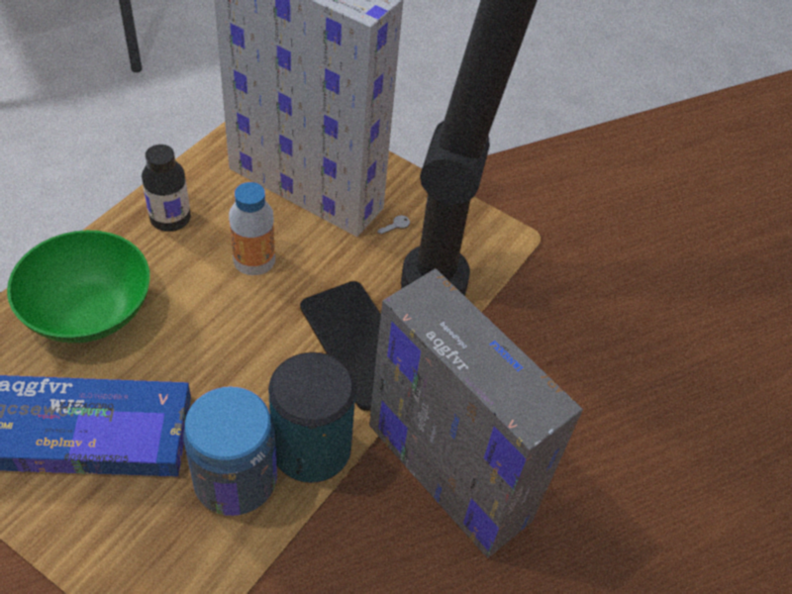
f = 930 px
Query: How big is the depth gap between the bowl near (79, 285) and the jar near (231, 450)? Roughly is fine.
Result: 22 cm.
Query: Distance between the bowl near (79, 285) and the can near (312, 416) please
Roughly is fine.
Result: 34 cm.
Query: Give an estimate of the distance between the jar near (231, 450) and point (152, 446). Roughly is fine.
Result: 12 cm.
